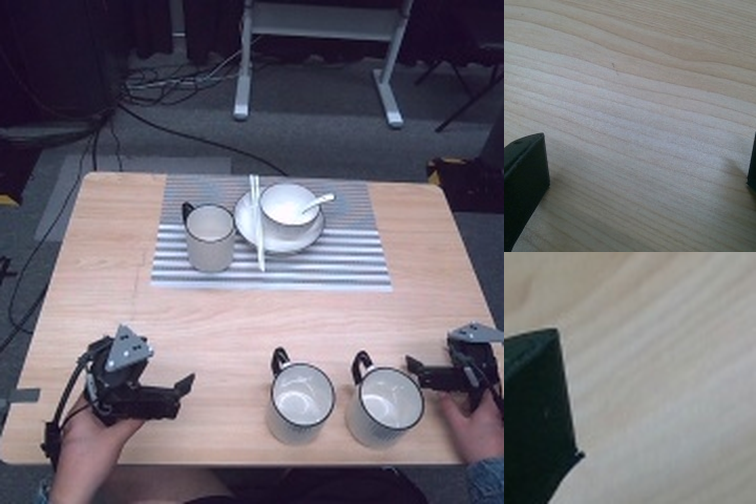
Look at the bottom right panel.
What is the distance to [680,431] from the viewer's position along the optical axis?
206mm

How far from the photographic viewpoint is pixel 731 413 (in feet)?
0.677

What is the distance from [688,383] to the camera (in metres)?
0.217

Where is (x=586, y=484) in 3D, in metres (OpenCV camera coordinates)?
(-0.013, 0.037, 0.202)

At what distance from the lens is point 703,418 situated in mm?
208

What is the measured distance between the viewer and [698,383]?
8.50 inches

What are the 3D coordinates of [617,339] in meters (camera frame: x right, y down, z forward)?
(-0.004, -0.015, 0.232)

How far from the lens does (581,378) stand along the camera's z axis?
22.5 centimetres

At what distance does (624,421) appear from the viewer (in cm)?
21.2

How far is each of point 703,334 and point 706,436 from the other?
4.6 centimetres

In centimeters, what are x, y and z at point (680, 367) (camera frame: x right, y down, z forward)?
(2.0, -0.4, 22.1)

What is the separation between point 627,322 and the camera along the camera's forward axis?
23.6 cm

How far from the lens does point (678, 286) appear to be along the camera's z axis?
0.796 ft
